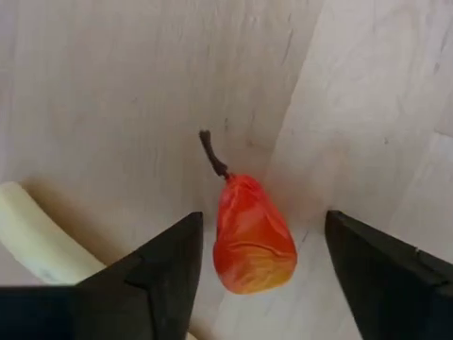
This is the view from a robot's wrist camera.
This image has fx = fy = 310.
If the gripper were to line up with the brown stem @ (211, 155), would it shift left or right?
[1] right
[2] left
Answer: [2] left
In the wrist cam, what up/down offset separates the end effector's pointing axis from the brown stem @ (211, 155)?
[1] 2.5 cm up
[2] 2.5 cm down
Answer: [1] 2.5 cm up
